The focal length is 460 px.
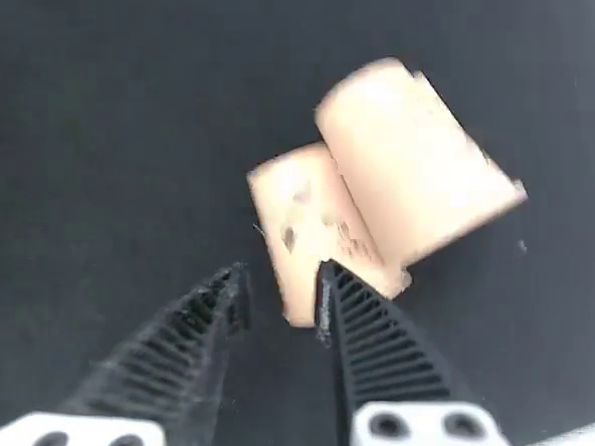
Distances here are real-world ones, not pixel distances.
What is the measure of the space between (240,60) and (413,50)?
12.7 cm

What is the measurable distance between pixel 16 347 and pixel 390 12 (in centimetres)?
31.0

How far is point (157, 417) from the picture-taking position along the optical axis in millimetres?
82

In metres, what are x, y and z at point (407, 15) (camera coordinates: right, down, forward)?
(0.077, -0.146, 0.322)

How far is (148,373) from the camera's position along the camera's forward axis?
9.2 centimetres

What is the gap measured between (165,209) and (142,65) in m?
0.08

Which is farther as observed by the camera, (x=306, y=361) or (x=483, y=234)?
(x=483, y=234)

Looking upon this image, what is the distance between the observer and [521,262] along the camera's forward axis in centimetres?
37.3

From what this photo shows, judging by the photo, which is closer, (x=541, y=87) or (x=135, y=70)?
(x=135, y=70)

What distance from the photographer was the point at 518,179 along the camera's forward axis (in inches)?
14.48

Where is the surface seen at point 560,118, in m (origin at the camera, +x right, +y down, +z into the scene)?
(0.216, -0.086, 0.381)

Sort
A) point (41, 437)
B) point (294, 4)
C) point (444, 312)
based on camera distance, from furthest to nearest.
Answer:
point (444, 312) > point (294, 4) > point (41, 437)

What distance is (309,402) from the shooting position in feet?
1.00

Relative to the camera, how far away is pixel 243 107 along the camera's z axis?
0.28 metres

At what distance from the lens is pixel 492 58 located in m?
0.35

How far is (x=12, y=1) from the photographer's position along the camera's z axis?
234 mm

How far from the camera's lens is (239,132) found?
0.28 metres

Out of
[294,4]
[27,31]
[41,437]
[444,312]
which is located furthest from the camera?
[444,312]

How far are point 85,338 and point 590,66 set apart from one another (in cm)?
43.8

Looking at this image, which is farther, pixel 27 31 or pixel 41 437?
pixel 27 31

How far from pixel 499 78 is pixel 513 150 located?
0.185 feet

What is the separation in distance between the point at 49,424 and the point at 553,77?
41.8 centimetres

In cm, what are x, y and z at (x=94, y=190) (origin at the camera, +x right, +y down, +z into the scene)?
(-11.3, -1.8, 25.2)
